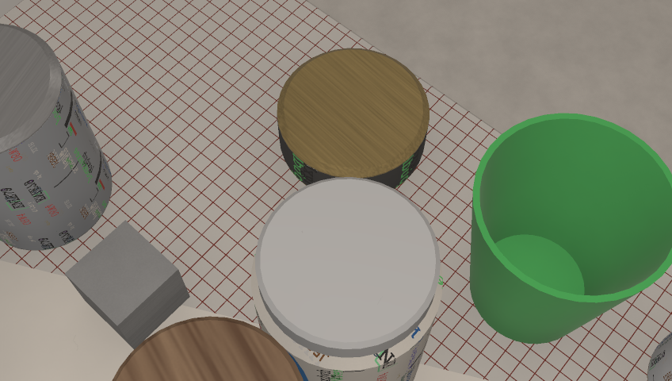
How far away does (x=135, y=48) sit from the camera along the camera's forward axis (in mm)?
528

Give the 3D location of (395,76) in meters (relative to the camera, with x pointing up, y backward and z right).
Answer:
(0.064, -0.478, 0.033)

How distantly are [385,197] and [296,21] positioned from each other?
233 mm

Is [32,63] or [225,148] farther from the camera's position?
[225,148]

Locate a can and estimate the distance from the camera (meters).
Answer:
[353, 118], 0.465 meters

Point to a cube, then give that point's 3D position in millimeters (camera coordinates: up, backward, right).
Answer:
(129, 283), at (-46, -415, -101)

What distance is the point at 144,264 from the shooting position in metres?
0.42

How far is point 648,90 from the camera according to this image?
4.530 ft

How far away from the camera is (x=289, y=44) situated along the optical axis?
1.740 feet

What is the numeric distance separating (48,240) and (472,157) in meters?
0.24

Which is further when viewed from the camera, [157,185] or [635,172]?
[157,185]

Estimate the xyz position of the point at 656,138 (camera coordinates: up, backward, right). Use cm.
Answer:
(8.2, -134.0, 50.6)

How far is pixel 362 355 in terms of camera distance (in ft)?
1.05

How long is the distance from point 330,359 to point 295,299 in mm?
28

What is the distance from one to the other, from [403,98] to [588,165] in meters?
0.11

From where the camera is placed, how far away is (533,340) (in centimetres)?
43.6

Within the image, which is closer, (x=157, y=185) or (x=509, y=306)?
(x=509, y=306)

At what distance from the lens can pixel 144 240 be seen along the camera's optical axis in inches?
16.75

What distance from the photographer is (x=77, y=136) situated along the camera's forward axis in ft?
1.36
